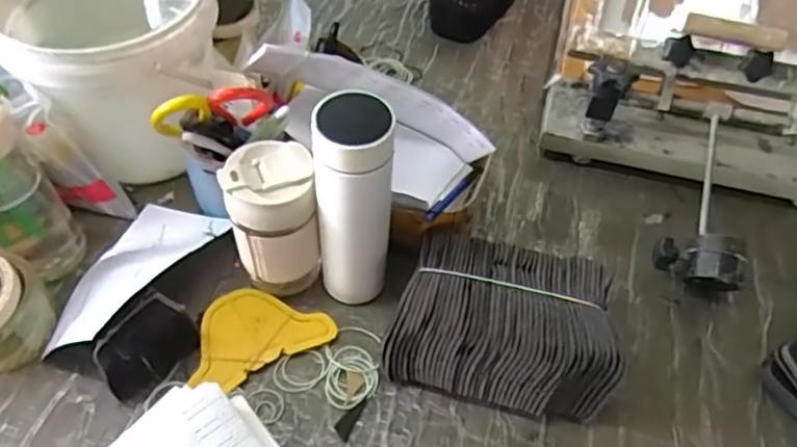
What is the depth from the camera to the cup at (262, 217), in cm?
59.1
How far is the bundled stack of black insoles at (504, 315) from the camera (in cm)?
57.4
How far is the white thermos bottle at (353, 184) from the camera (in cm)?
55.6
